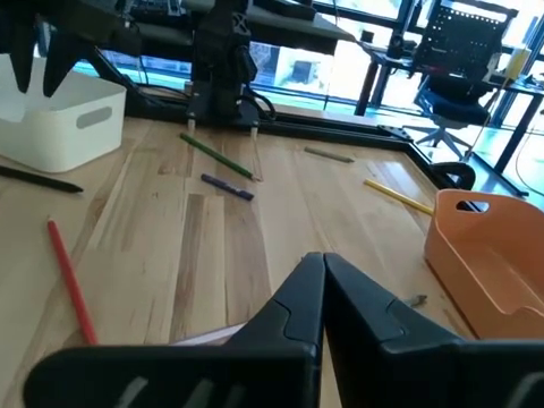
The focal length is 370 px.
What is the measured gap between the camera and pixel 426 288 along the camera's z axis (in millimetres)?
393

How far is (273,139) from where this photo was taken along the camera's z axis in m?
0.66

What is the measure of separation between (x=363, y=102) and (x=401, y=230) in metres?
2.42

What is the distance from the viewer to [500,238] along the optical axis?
1.499 feet

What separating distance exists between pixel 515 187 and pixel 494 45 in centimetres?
128.3

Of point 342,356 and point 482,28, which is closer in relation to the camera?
point 342,356

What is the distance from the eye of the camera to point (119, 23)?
1.184 feet

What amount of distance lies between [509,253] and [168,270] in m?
0.41

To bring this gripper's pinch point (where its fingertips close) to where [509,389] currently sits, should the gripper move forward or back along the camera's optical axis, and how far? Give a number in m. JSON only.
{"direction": "back", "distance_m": 0.074}

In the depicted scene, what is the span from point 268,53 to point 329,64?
0.58 metres

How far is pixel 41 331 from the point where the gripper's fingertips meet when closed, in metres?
0.26

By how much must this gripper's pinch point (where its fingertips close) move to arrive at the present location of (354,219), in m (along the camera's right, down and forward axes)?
(0.093, 0.002, 0.376)

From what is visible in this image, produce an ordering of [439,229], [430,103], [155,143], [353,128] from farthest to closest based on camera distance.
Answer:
[430,103] > [353,128] > [155,143] > [439,229]

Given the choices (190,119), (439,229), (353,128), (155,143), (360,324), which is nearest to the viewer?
(360,324)

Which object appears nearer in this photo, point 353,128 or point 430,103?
point 353,128

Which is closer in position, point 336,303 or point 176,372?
point 176,372

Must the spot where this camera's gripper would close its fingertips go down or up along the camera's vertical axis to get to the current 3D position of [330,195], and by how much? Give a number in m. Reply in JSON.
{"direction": "up", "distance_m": 0.031}

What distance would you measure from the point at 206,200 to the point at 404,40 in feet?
7.67

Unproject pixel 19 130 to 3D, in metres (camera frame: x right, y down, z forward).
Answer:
(-0.286, -0.083, 0.429)

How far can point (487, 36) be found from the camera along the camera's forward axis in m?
2.14

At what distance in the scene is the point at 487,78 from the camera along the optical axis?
2289 millimetres

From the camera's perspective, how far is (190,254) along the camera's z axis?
375 mm

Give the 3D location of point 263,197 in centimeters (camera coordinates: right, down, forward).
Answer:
(-1.0, -0.8, 48.8)

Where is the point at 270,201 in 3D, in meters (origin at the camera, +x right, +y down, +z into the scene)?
(-0.002, -0.004, 0.486)

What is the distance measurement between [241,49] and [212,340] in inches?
18.26

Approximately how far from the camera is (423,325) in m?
0.06

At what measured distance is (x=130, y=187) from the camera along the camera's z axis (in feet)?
1.49
